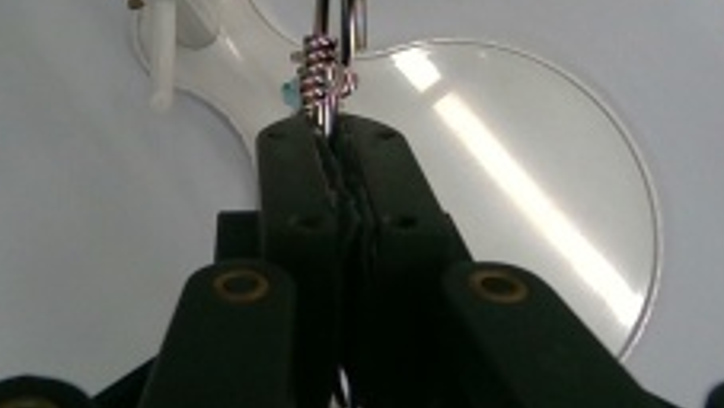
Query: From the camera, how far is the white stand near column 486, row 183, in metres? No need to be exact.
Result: 0.31 metres.
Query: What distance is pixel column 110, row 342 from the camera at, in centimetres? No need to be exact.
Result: 31 centimetres.
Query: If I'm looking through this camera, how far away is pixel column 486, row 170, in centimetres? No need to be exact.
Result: 31 centimetres.
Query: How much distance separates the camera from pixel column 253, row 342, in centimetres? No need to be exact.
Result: 6 centimetres.
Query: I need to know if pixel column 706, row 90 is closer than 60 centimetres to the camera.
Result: Yes.
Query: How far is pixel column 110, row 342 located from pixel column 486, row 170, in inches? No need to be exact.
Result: 7 inches.
